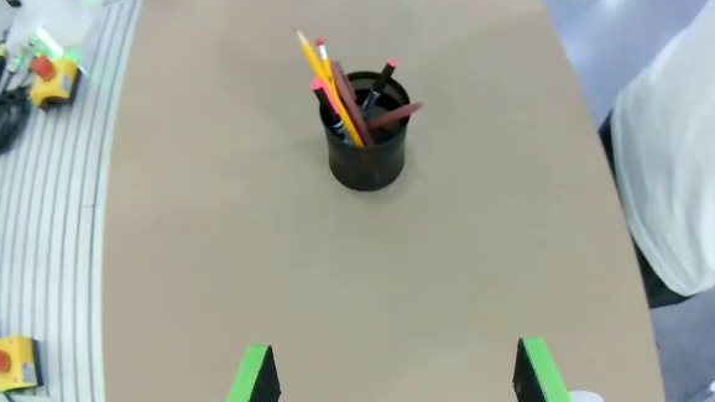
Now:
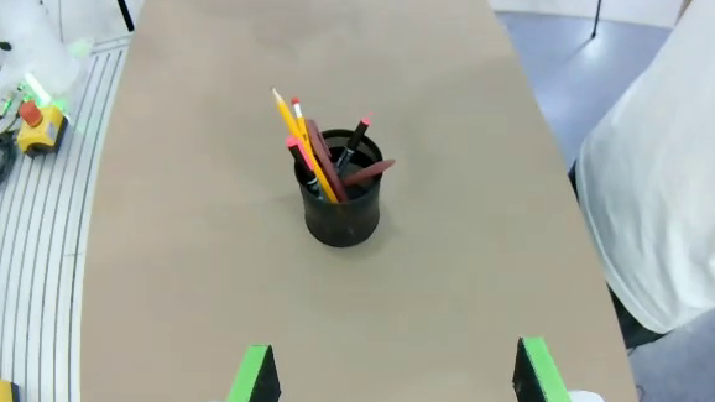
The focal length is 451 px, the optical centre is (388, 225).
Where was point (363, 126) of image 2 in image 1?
[389, 68]
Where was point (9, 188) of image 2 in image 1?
[24, 143]
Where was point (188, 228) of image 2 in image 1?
[210, 174]
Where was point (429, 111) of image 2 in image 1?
[454, 55]
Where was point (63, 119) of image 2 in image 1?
[77, 71]
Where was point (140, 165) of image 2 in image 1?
[158, 112]
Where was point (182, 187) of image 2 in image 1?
[202, 133]
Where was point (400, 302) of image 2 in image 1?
[424, 246]
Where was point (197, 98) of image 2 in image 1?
[215, 43]
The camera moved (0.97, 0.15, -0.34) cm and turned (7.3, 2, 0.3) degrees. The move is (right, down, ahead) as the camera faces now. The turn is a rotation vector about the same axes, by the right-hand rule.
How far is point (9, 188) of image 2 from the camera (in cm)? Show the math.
Same point in image 1: (24, 143)
Lens distortion: too large to triangulate
Depth ≈ 62.3 cm
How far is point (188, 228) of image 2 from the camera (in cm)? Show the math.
Same point in image 1: (210, 174)
Lens distortion: too large to triangulate
Depth ≈ 47.7 cm
